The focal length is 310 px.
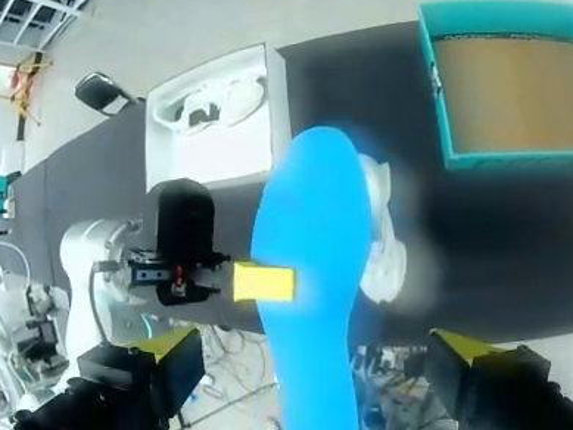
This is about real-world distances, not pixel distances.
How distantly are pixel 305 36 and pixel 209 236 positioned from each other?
1.596 m

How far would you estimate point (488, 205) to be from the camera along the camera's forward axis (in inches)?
20.01

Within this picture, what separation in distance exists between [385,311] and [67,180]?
1.401 m

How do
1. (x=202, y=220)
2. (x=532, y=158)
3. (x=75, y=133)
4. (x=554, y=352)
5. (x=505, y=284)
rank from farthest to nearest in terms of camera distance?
1. (x=75, y=133)
2. (x=554, y=352)
3. (x=505, y=284)
4. (x=532, y=158)
5. (x=202, y=220)

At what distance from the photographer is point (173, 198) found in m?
0.260

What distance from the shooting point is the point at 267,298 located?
201 mm

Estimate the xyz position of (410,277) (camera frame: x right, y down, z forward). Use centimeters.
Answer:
(24.7, 12.6, 58.3)

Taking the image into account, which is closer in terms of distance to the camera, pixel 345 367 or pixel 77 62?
pixel 345 367

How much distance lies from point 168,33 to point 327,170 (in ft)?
7.958

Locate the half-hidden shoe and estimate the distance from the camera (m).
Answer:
(385, 233), 0.517 m

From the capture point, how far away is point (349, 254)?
191 mm

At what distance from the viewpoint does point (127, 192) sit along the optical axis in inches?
37.27

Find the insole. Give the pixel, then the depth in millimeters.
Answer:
(311, 290), 198 millimeters

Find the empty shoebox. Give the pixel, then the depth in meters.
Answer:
[532, 86], 0.439 meters

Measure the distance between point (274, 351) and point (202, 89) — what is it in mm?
645

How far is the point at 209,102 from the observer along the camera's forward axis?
2.242 ft

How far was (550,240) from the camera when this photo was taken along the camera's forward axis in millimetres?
450

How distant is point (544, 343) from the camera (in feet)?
3.324

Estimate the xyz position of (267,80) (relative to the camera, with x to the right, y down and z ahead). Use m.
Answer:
(-0.044, -0.274, 0.594)

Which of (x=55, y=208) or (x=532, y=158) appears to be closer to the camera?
(x=532, y=158)
